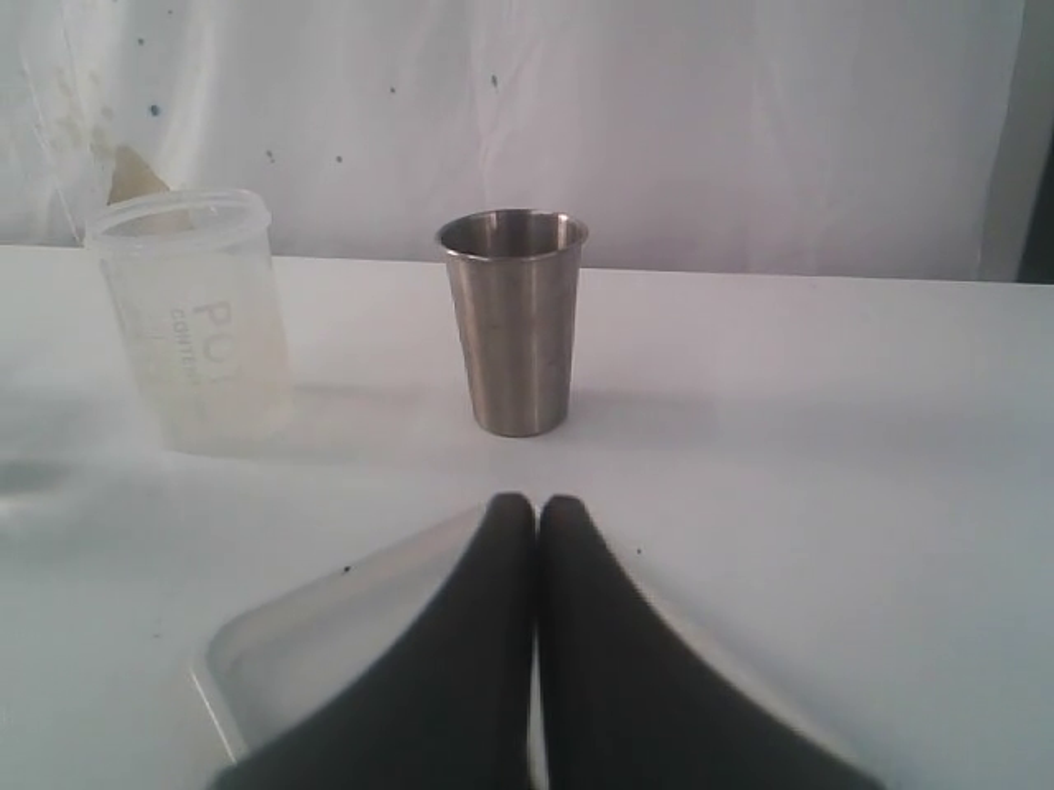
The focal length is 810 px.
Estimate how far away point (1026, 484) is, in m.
0.439
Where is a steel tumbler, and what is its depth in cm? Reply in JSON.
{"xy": [513, 321], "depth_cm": 45.4}
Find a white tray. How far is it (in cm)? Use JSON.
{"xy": [331, 632], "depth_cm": 36.4}
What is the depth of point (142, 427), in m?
0.541
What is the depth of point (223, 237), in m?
0.450
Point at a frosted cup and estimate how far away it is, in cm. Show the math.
Position in the image: (190, 321)
Edge pixels: (171, 191), (208, 454)
Span in the image = √((208 - 171)² + (454 - 191)²) = 266 px
Real span ≈ 16.3 cm
Distance = focal length · real span / span in the image = 810 · 16.3 / 266 = 49.6 cm
